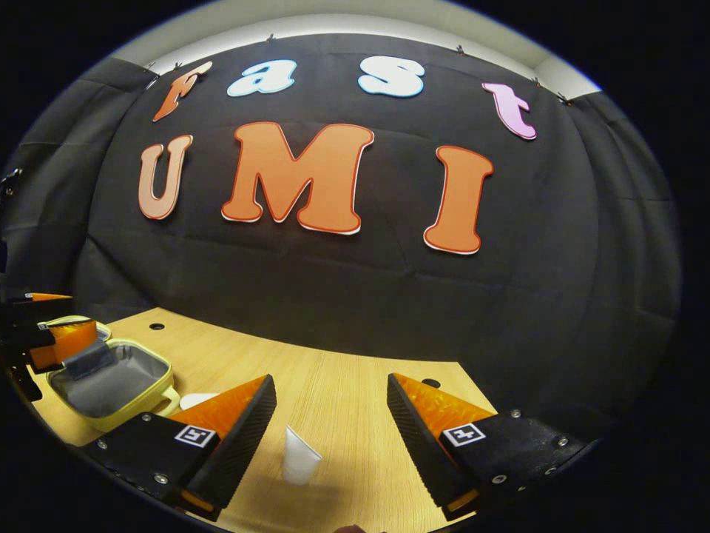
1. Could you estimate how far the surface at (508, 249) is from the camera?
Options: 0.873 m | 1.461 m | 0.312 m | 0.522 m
0.522 m
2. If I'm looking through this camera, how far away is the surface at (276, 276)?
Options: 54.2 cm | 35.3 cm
54.2 cm
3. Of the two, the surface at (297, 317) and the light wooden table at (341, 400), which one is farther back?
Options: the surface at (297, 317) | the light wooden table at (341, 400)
the surface at (297, 317)
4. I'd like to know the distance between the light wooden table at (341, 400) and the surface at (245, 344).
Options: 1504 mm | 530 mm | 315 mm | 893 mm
315 mm
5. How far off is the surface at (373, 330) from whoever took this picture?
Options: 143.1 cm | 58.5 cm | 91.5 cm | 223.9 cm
58.5 cm
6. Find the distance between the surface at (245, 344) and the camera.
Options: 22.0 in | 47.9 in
22.0 in
